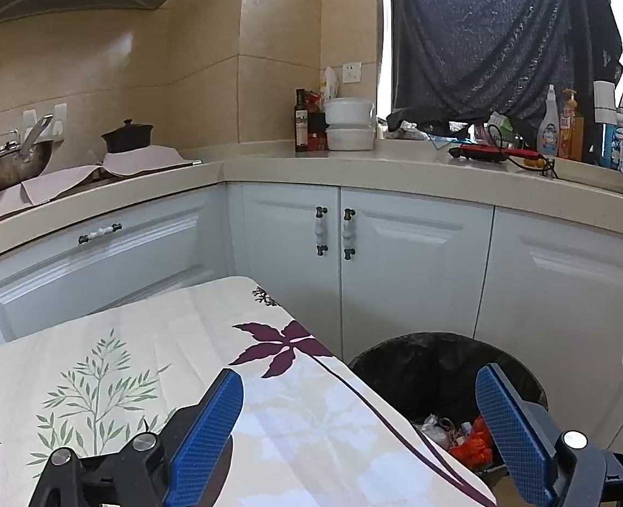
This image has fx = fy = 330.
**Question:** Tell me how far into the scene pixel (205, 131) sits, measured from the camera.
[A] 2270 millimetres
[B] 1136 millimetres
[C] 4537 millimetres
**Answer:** B

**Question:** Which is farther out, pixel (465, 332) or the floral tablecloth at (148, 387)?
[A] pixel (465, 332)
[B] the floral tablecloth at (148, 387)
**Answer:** A

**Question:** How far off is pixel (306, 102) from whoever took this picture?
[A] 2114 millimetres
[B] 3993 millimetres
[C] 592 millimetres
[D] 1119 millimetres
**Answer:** D

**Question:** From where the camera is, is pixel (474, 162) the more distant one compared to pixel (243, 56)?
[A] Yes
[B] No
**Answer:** B

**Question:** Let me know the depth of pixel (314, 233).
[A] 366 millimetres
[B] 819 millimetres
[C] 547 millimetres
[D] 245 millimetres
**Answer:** B

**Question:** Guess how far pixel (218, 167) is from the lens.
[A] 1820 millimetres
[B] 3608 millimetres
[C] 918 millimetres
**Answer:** C

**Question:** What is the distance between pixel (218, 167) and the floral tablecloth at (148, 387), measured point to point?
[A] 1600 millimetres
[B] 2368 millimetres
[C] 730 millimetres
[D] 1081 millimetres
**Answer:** C

